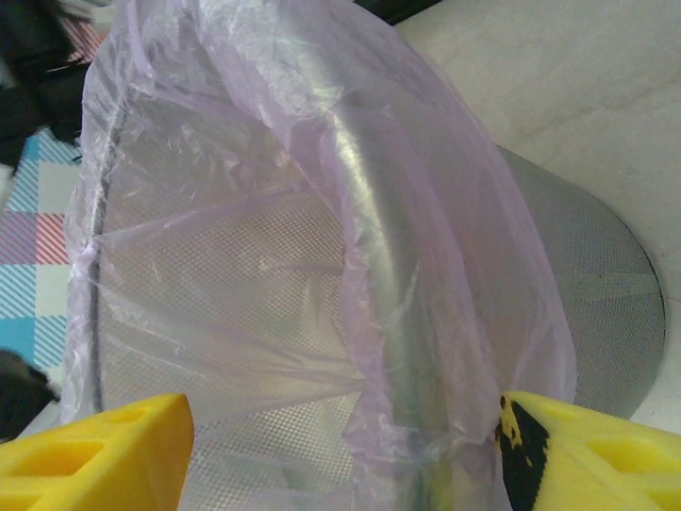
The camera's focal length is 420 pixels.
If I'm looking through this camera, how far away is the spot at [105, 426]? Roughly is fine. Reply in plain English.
Roughly 3 inches from the viewpoint.

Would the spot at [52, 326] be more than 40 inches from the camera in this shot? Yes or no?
no

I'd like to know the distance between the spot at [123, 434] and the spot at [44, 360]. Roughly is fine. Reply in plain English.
About 31 inches apart.

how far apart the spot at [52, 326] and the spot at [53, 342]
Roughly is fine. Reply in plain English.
Somewhere around 1 inch.

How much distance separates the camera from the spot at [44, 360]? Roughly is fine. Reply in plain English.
I'd say 28 inches.

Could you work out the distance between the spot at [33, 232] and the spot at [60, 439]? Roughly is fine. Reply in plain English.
Straight line: 31 inches.

